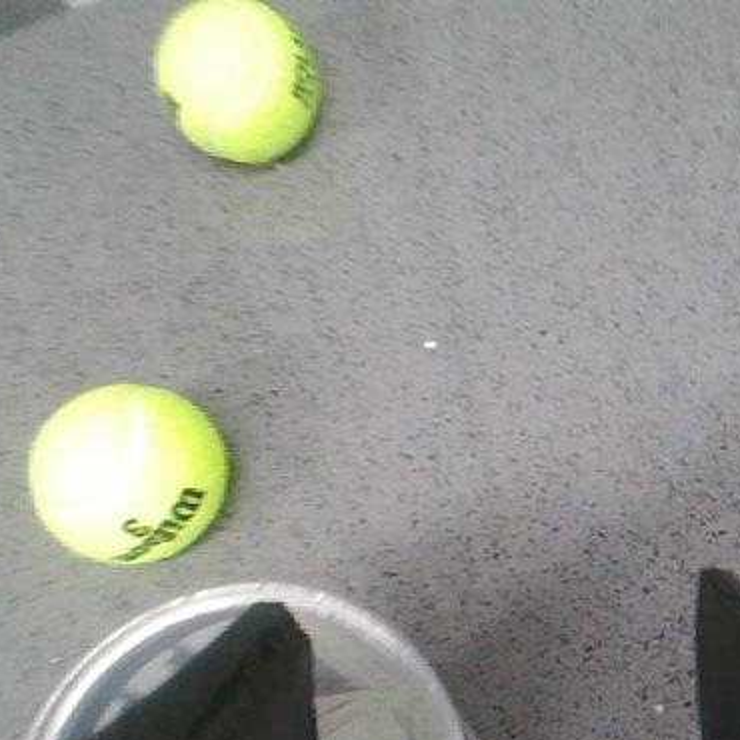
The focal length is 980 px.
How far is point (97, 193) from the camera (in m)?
0.467
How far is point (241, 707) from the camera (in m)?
0.093
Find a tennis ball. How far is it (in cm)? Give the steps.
Pixel: (129, 465)
Opposite edges: (128, 385), (128, 563)
Size in pixels = 563 − 385 = 178 px
Real size ≈ 6.5 cm
Distance = focal length × real size ÷ size in pixels = 980 × 6.5 ÷ 178 = 35.8 cm
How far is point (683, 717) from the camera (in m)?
0.357
